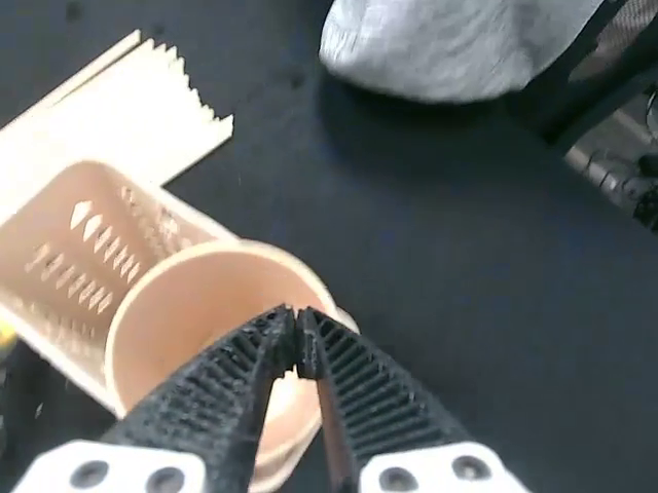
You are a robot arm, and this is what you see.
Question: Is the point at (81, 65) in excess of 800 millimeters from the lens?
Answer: No.

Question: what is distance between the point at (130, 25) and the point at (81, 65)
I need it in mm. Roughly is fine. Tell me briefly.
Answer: 58 millimeters or so.

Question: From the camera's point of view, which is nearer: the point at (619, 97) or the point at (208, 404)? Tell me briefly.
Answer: The point at (208, 404), I think.

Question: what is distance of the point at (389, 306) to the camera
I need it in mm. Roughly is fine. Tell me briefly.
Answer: 359 millimeters, roughly.

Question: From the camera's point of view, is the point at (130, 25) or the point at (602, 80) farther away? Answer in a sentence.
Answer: The point at (602, 80) is the farther one.

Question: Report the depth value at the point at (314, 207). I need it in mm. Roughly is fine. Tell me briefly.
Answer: Around 380 millimeters.

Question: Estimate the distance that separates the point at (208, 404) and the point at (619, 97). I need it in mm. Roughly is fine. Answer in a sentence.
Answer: My estimate is 628 millimeters.

